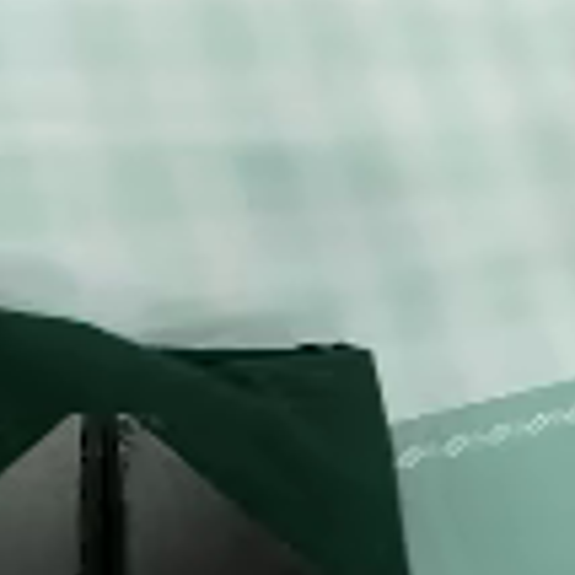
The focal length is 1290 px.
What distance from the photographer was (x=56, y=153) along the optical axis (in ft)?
1.899

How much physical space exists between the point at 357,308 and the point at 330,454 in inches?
4.22

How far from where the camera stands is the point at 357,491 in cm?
58.9

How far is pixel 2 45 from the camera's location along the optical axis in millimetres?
577

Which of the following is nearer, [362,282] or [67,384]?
[67,384]

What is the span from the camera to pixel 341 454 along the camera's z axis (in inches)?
23.20

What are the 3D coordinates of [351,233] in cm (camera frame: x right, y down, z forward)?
(3.3, -2.8, 68.3)

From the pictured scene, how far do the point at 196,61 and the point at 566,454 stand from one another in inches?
11.69

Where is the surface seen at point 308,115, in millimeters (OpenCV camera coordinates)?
(11, -91, 690)

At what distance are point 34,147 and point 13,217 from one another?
3.8 centimetres

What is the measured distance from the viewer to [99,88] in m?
0.606

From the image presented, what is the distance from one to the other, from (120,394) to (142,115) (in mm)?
162

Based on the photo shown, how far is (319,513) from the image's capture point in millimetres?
571

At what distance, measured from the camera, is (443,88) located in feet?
2.518

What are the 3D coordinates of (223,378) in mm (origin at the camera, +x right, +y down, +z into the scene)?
(-28, 40, 570)

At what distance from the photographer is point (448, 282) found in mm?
717

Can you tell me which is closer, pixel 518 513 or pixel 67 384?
pixel 67 384

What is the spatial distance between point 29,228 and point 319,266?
0.166 metres

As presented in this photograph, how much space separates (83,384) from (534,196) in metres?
0.375

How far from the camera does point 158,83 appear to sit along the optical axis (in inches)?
24.80

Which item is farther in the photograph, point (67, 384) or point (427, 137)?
point (427, 137)
